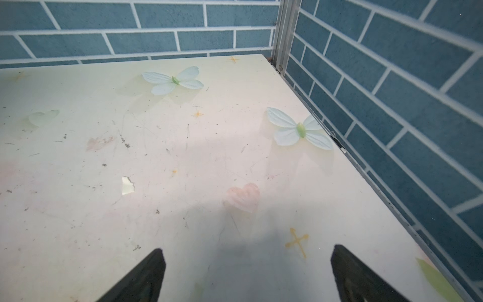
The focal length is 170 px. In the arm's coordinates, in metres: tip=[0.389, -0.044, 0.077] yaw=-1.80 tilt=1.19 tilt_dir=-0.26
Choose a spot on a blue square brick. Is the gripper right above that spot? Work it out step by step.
Blue square brick: at (76, 16)
Where the gripper would land: (238, 274)
Error right in the picture ≈ -0.289 m
Error up in the picture ≈ 0.334 m
Picture right, in the arm's axes = (cos(yaw), sin(yaw)) = (cos(-1.80), sin(-1.80)) = (-0.227, -0.974)
Picture up, in the arm's axes = (-sin(yaw), cos(yaw)) = (0.974, -0.227)
Move = error right × picture right + error up × picture up = -0.289 × (-0.227, -0.974) + 0.334 × (0.974, -0.227) = (0.391, 0.206) m
Goal = tip + move = (0.389, -0.044) + (0.391, 0.206) = (0.780, 0.162) m
Distance to move = √(0.391² + 0.206²) = 0.442 m
Lined up (within 0.02 m)? 0.442 ≥ 0.02, so no
